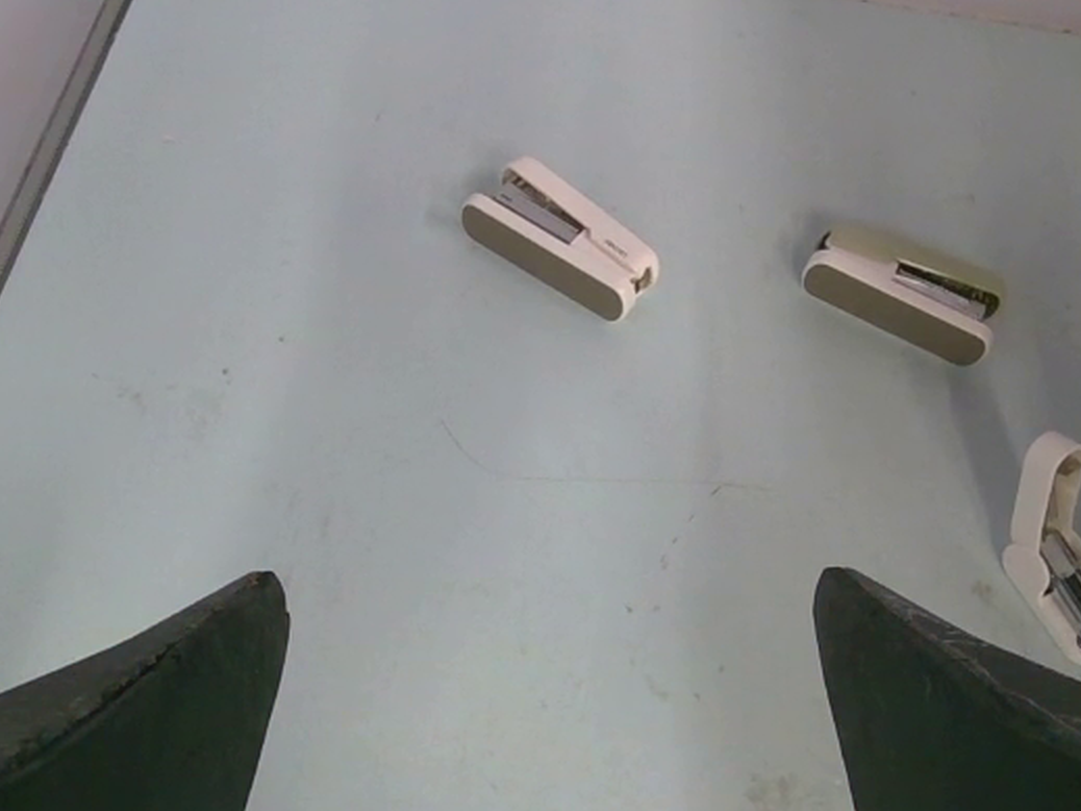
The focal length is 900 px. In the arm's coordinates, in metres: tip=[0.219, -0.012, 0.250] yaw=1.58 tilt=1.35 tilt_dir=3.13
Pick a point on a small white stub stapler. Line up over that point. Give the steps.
Small white stub stapler: at (536, 222)
Where the gripper would land: (505, 789)
Error right in the image ≈ 0.008 m
Error up in the image ≈ 0.281 m
Image right, in the arm's axes = (cos(yaw), sin(yaw)) = (cos(1.58), sin(1.58)) = (-0.009, 1.000)
Image up, in the arm's axes = (-sin(yaw), cos(yaw)) = (-1.000, -0.009)
Move = error right × image right + error up × image up = 0.008 × (-0.009, 1.000) + 0.281 × (-1.000, -0.009) = (-0.281, 0.005) m
Target = tip + move = (0.219, -0.012) + (-0.281, 0.005) = (-0.062, -0.007) m
Length of the move = √((-0.281)² + 0.005²) = 0.281 m
Lined up before moving (within 0.02 m)? 0.281 ≥ 0.02, so no
